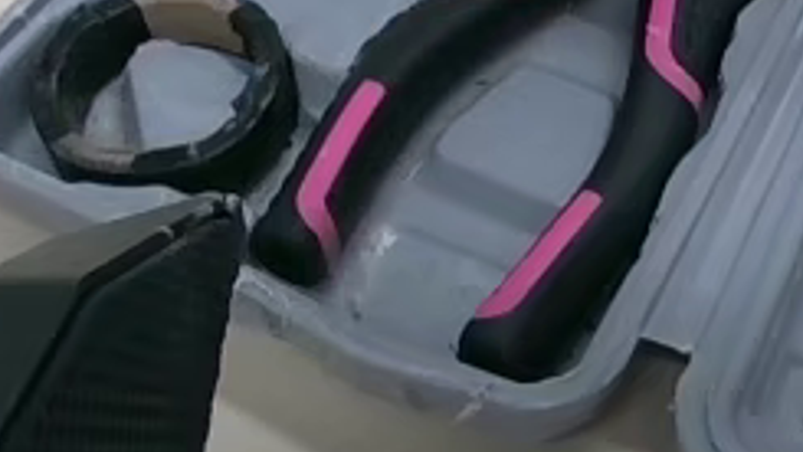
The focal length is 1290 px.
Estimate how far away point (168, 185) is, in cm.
19.7
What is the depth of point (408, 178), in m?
0.204
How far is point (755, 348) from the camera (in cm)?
17.8
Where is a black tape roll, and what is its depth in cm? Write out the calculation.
Location: (96, 44)
Edges: (31, 88), (293, 88)
Span in pixels = 293 - 31 = 262 px
Real span ≈ 4.2 cm
Distance = focal length * real span / span in pixels = 1290 * 4.2 / 262 = 20.7 cm
